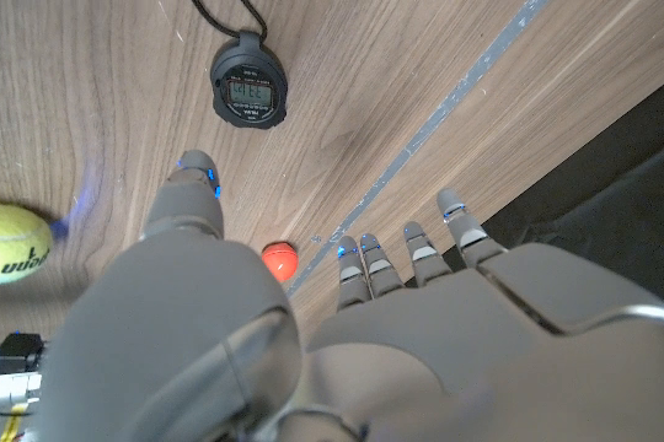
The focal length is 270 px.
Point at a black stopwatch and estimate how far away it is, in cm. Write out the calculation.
Position in the image: (246, 73)
Edge pixels: (210, 79), (285, 79)
Apparent size = 285 − 210 = 75 px
True size ≈ 5.7 cm
Depth = focal length × true size / apparent size = 270 × 5.7 / 75 = 20.5 cm
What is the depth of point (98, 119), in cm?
22.8
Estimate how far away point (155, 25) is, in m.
0.193
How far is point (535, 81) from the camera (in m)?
0.309
